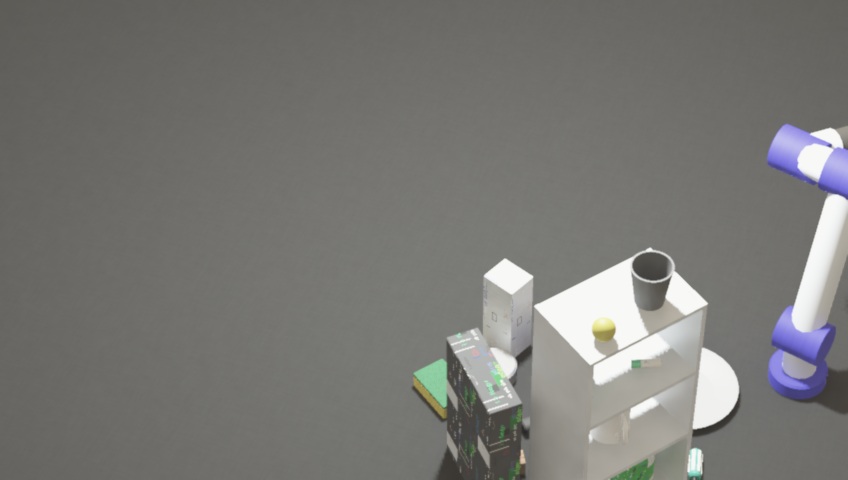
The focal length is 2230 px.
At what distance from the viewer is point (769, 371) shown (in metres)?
4.120

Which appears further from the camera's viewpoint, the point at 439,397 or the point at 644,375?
the point at 439,397

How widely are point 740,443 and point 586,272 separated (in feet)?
1.641

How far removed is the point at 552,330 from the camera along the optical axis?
3584mm

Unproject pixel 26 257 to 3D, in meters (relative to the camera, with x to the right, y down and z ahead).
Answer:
(-0.779, 0.034, 4.378)

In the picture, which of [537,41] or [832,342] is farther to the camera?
[537,41]

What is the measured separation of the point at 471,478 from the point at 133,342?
0.730 m

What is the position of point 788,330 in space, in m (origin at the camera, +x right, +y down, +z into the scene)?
(0.657, 0.163, 4.026)

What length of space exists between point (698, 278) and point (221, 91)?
110.7 centimetres

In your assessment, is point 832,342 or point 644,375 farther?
point 832,342

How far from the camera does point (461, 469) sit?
3977mm

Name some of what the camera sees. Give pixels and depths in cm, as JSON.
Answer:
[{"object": "ball", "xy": [603, 329], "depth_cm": 352.2}, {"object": "cup", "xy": [651, 279], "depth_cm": 361.4}]

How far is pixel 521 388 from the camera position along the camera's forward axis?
4.127 m

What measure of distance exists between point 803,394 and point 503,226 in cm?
70.5

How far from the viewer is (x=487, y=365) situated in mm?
3773

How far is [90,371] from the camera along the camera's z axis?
416.7 cm

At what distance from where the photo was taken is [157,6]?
4916 mm

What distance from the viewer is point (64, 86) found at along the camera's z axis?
473.2 cm
